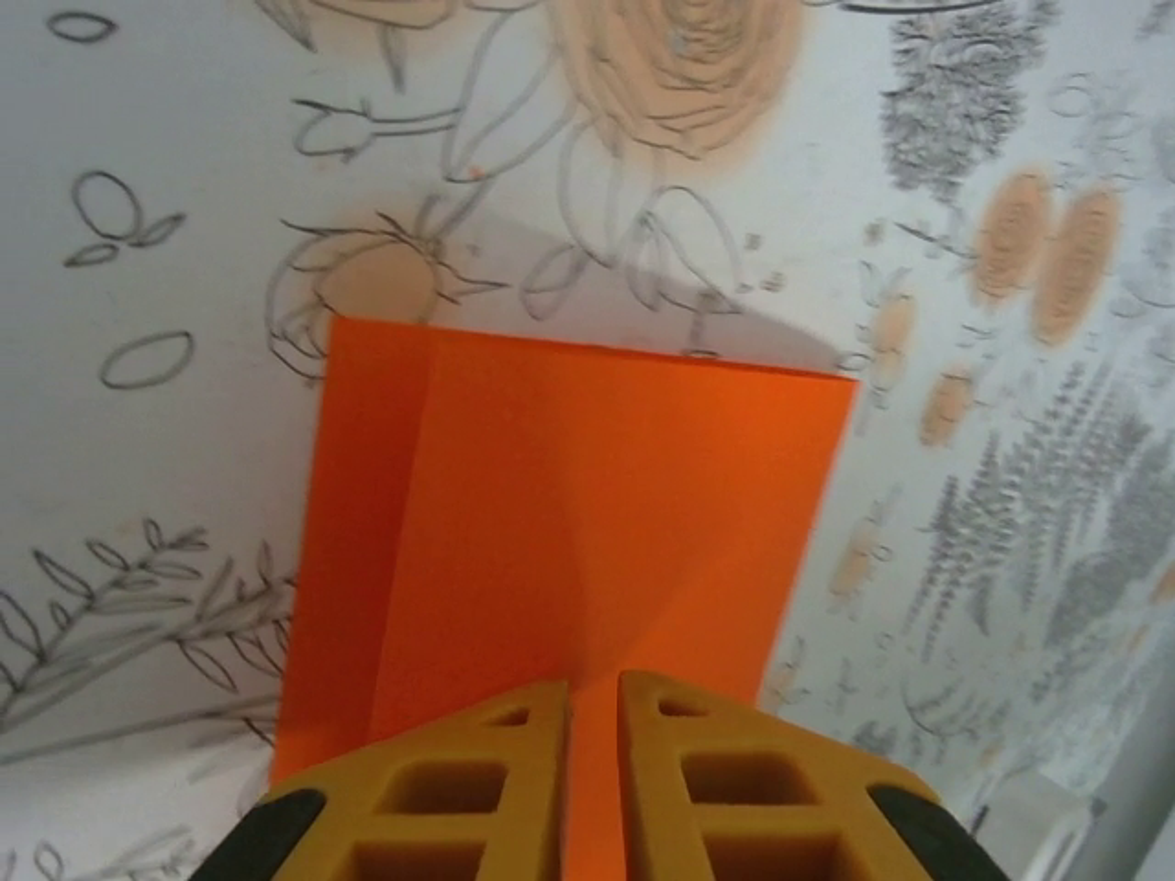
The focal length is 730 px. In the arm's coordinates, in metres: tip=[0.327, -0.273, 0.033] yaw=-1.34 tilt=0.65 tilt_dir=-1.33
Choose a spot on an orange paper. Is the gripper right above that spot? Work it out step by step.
Orange paper: at (581, 514)
Where the gripper would land: (554, 670)
Offset right in the picture ≈ 0.005 m
Offset up in the picture ≈ 0.023 m
Picture right, in the arm's axes = (cos(yaw), sin(yaw)) = (cos(-1.34), sin(-1.34)) = (0.229, -0.973)
Picture up, in the arm's axes = (-sin(yaw), cos(yaw)) = (0.973, 0.229)
Move = offset right * picture right + offset up * picture up = 0.005 * (0.229, -0.973) + 0.023 * (0.973, 0.229) = (0.024, 0.000) m
New position = tip + move = (0.327, -0.273) + (0.024, 0.000) = (0.351, -0.273) m
Length of the move = sqrt(0.024^2 + 0.000^2) = 0.024 m
Lined up (within 0.02 m)? 0.024 >= 0.02, so no
